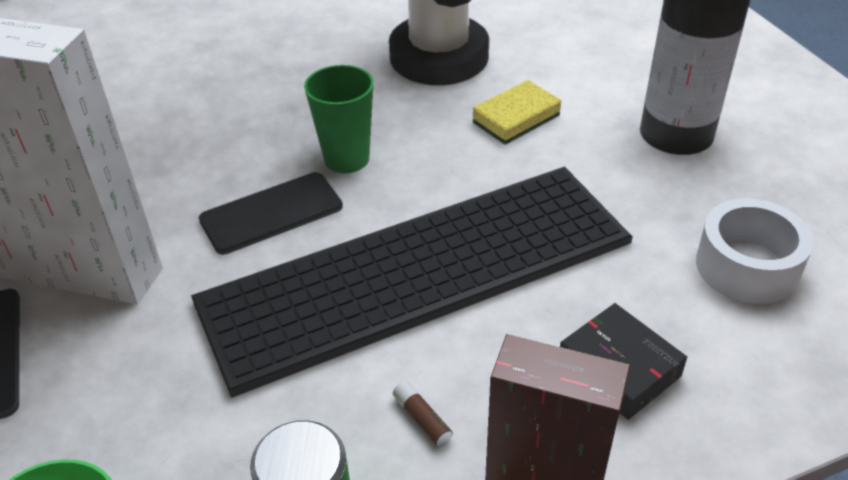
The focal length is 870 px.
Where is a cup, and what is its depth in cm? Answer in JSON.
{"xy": [342, 119], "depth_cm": 94.3}
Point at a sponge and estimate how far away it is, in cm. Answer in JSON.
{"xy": [516, 111], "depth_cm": 104.6}
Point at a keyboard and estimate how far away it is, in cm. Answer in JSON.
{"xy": [401, 277], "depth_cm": 86.2}
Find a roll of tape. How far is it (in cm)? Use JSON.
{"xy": [763, 232], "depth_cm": 89.6}
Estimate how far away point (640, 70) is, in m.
1.15
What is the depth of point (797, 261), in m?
0.82
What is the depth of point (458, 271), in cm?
86.7
